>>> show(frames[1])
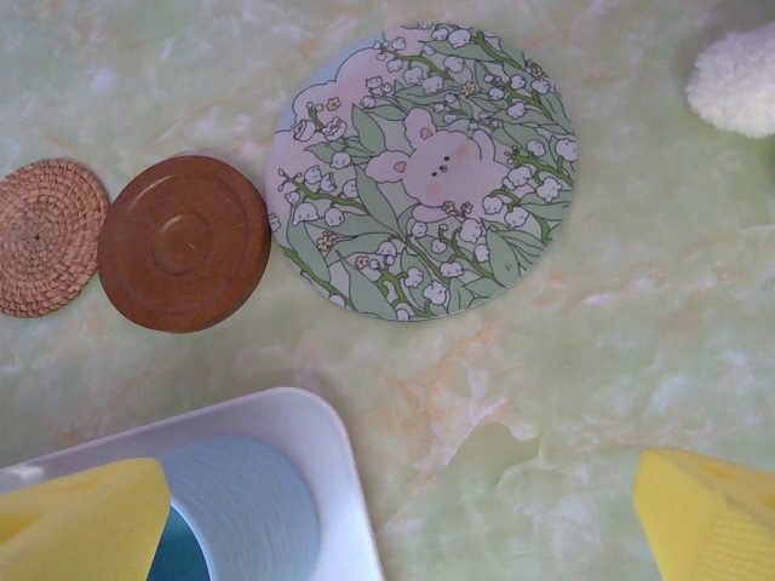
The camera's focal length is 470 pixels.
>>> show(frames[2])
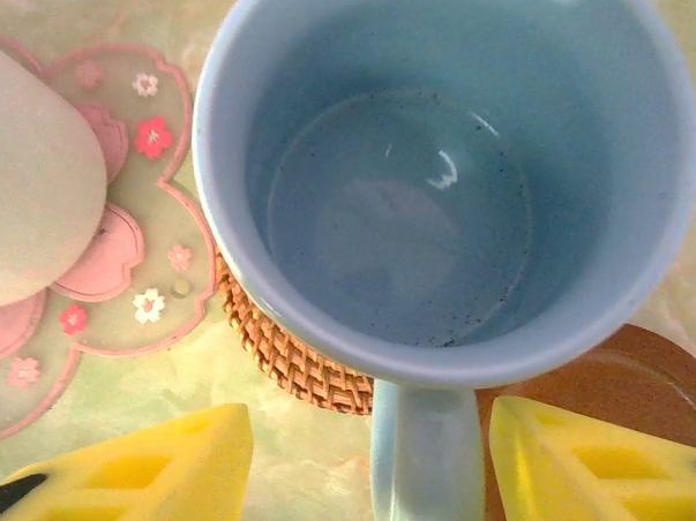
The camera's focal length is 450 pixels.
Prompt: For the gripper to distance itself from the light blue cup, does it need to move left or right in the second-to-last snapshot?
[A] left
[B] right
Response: [B] right

